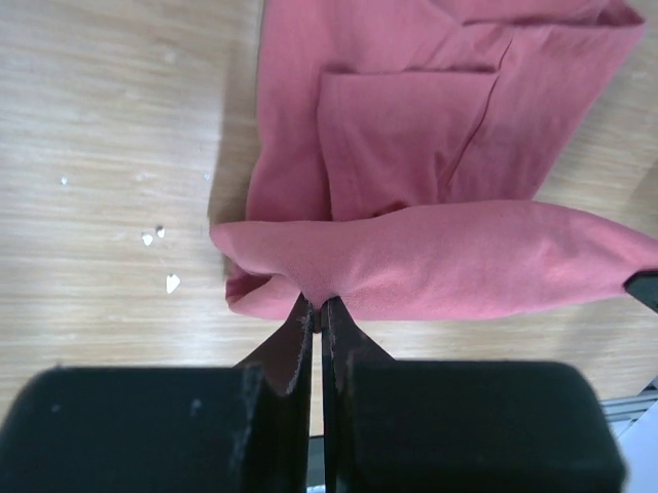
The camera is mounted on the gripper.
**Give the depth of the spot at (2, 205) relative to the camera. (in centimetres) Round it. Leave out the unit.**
23

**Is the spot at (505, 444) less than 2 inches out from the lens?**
yes

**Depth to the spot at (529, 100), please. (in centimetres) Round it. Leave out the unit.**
28

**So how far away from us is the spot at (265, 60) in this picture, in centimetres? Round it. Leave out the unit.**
23

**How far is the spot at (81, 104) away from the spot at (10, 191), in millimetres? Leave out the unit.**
69

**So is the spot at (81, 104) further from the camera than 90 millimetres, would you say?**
yes

